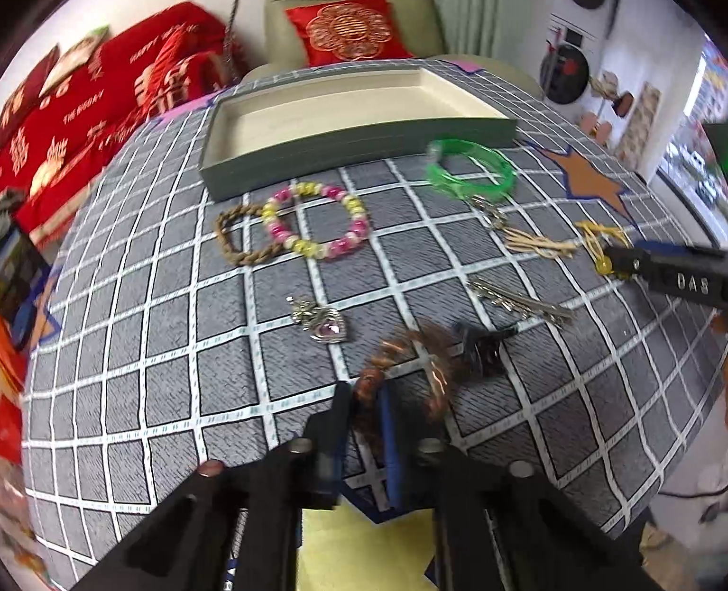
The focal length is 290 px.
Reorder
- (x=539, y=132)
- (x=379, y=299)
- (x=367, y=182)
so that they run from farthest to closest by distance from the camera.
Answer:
1. (x=539, y=132)
2. (x=367, y=182)
3. (x=379, y=299)

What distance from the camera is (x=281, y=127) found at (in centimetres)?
27.3

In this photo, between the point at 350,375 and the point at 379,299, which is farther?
the point at 379,299

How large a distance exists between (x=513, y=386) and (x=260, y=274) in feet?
0.497

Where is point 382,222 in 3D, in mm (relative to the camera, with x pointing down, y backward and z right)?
(-48, -185, 12)

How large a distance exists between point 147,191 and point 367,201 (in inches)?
9.63

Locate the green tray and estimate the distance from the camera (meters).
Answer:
[354, 132], 0.200 meters

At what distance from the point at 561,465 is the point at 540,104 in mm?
538

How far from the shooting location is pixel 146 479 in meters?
0.099

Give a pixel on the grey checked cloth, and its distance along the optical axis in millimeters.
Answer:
(151, 369), 134 millimeters

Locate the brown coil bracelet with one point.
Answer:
[411,365]

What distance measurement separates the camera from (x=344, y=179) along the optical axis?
0.213 metres

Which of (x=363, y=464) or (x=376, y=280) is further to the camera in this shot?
(x=376, y=280)

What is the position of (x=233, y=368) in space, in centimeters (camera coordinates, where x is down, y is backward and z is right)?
(3.6, -13.5, -6.6)

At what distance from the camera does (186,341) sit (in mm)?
144

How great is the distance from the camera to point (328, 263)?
0.551 ft

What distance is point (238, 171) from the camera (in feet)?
0.633

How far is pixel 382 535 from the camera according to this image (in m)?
0.092

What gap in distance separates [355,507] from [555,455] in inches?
3.86

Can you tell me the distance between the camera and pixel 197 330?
0.147 metres
